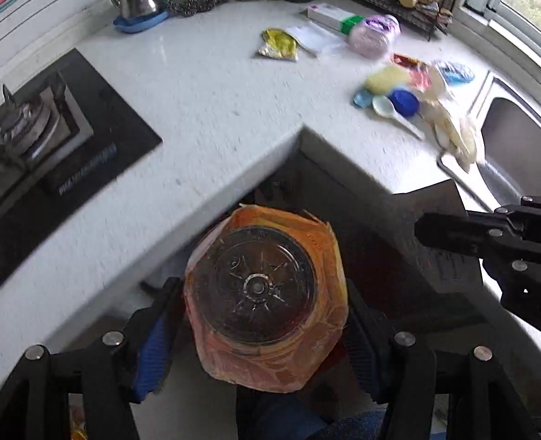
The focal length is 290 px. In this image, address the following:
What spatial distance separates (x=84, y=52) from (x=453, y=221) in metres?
0.66

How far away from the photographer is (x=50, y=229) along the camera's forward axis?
0.843 feet

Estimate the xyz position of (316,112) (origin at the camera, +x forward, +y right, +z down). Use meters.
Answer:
(0.335, 0.059, -0.133)

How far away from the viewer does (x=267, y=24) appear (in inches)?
17.29

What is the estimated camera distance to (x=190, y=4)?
44.4 cm

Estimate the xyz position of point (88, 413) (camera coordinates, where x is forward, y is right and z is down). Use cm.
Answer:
(4.4, -4.0, 4.5)

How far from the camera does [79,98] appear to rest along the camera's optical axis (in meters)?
0.34

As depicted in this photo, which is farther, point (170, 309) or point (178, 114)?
point (178, 114)

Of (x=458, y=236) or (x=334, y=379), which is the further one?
(x=334, y=379)

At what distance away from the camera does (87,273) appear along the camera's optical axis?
24.4cm

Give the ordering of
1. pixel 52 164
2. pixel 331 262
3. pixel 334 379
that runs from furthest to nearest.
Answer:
pixel 334 379 → pixel 52 164 → pixel 331 262

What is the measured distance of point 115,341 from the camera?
2.77 inches

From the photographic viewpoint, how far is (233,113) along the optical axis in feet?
1.09

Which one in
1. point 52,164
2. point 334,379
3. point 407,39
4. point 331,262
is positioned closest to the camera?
point 331,262

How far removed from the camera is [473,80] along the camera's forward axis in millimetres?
404

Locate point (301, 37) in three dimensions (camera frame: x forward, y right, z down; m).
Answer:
(0.401, 0.055, -0.300)

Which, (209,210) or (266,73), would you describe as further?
(266,73)

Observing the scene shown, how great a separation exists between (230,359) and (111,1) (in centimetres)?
73.5

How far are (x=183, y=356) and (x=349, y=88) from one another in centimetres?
98.0

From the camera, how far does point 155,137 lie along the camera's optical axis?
31.0 centimetres

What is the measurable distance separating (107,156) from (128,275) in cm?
14.6

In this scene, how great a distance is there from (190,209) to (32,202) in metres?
0.22

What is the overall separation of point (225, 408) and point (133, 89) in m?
1.00
